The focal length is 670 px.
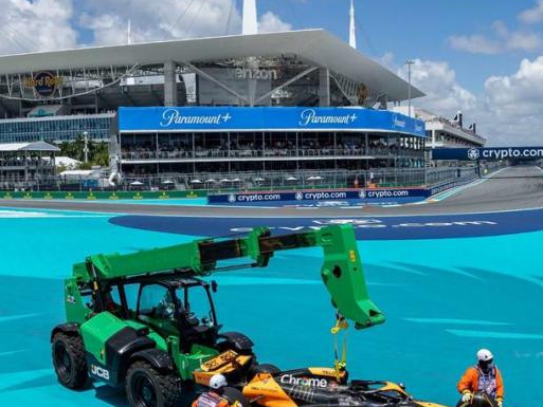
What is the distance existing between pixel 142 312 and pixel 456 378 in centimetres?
541

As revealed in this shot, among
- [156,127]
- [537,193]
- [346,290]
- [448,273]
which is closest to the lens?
[346,290]

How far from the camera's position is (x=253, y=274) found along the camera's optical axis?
22060 millimetres

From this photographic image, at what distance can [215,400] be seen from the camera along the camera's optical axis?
22.3 feet

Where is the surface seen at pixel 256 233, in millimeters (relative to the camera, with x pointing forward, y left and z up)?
(8493, 195, -379)

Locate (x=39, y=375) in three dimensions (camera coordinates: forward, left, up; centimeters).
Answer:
(1156, 413, -307)

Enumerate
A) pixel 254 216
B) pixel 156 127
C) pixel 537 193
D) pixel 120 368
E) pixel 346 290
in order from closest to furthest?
pixel 346 290 < pixel 120 368 < pixel 254 216 < pixel 537 193 < pixel 156 127

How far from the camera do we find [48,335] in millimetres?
14219

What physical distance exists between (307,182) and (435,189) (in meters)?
11.3

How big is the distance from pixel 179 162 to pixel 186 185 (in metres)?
8.35

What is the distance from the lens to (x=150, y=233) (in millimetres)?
34117

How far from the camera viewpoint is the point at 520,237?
99.1 ft

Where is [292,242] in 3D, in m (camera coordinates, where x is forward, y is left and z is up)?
(8.31, -0.26, -0.49)

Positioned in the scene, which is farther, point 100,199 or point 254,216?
point 100,199

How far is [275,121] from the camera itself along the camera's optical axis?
75.2m

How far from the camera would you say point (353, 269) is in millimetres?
7492

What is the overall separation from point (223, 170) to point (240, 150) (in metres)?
3.15

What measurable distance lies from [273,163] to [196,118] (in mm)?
11315

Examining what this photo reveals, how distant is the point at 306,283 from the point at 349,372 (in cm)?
845

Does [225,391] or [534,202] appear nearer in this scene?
[225,391]

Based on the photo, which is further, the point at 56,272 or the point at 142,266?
the point at 56,272

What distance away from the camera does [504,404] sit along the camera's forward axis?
10.3 meters

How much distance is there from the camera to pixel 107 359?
9616mm
